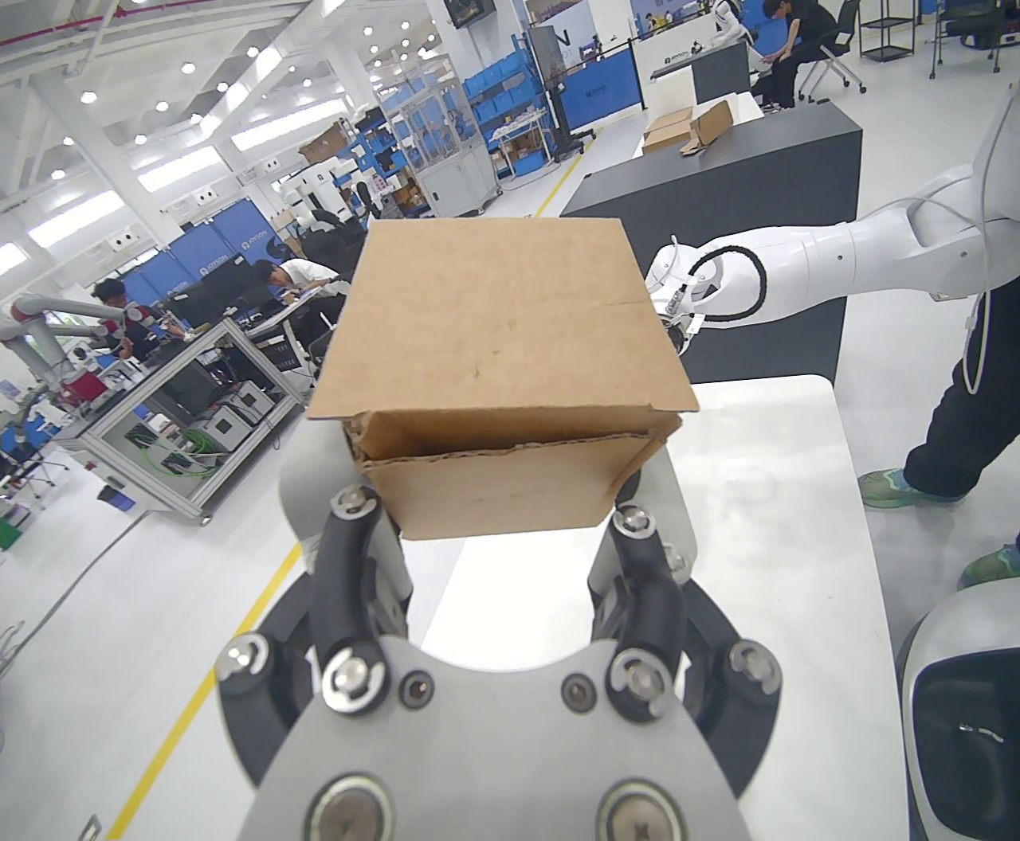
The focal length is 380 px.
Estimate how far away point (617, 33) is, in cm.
548.9
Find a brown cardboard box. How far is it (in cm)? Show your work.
Position in the image: (495, 317)
Endpoints: (317, 384), (684, 369)
Apparent size = √((684 - 317)² + (384 - 369)²) = 367 px
Physical size ≈ 8.3 cm
Distance = focal length · physical size / apparent size = 380 · 8.3 / 367 = 8.6 cm
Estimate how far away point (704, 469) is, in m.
0.613
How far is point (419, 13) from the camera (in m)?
6.227
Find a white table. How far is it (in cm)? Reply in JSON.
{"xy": [765, 519], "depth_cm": 51.9}
